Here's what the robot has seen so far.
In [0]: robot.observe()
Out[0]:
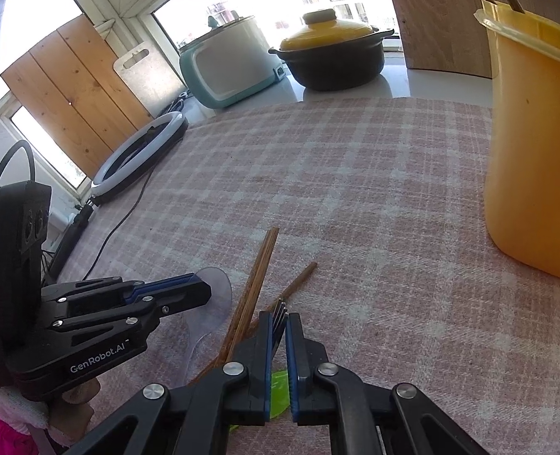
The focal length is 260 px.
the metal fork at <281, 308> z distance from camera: 12.8 cm
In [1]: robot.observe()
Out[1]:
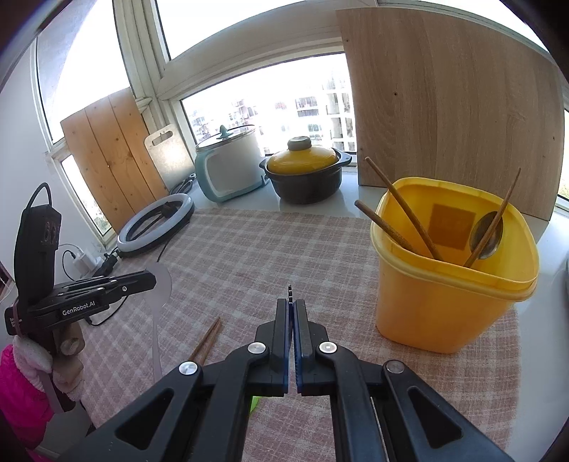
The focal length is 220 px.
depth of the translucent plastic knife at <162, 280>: 23.0 cm
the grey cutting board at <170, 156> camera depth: 65.8 cm
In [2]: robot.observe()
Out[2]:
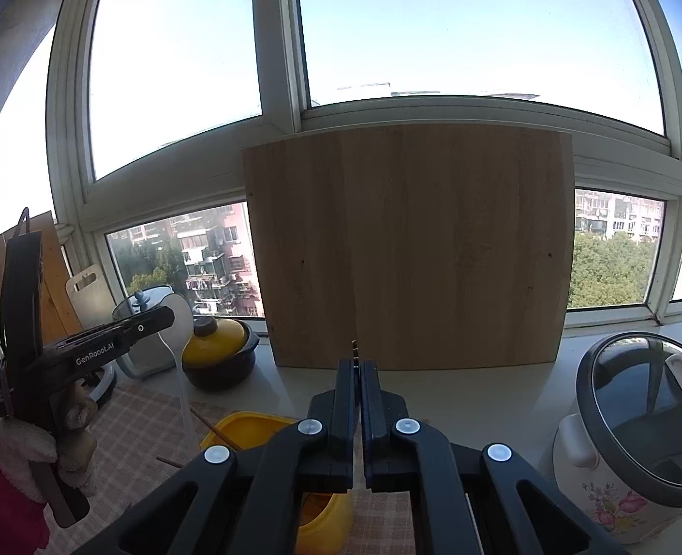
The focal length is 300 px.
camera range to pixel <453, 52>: 40.9 cm
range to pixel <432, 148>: 39.9 cm
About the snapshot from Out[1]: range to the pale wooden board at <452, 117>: 27.3 cm
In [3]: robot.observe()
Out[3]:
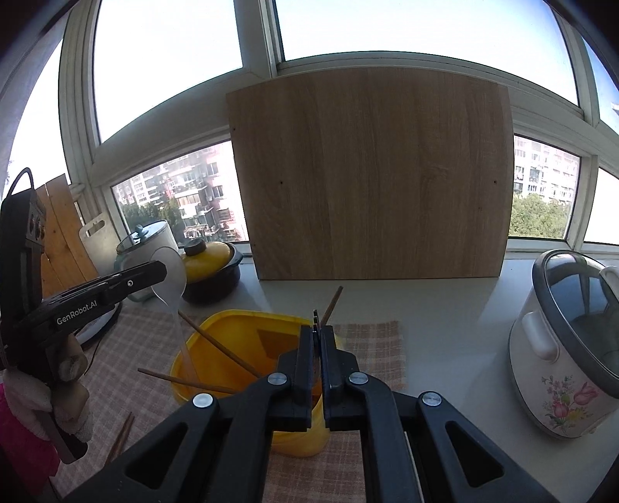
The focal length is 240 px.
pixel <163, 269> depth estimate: 18.1 cm
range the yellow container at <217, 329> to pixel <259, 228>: 28.1 cm
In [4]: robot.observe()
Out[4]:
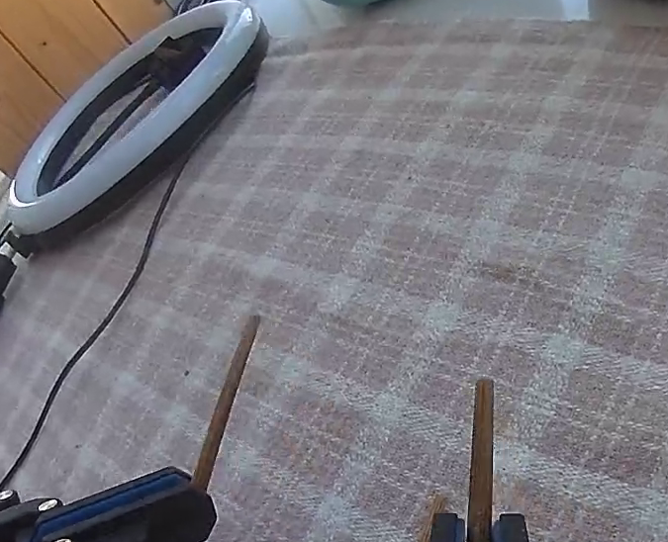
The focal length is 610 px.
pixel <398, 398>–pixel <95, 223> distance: 27.9 cm
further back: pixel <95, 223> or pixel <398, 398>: pixel <95, 223>
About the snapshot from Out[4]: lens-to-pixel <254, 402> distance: 24.0 cm
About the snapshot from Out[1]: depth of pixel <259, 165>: 46.9 cm
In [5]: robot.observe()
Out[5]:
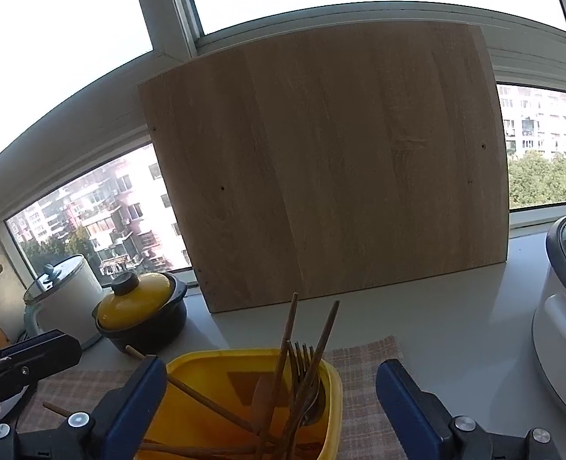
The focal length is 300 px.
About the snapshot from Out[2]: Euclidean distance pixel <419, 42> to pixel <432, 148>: 24.8 cm
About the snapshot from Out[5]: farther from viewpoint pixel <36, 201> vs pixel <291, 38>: pixel <36, 201>
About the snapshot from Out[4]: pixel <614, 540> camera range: 14.3 cm
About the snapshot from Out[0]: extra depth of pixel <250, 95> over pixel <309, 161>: 19.2 cm
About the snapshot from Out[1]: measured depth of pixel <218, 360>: 23.5 cm
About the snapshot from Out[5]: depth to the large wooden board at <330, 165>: 42.6 cm
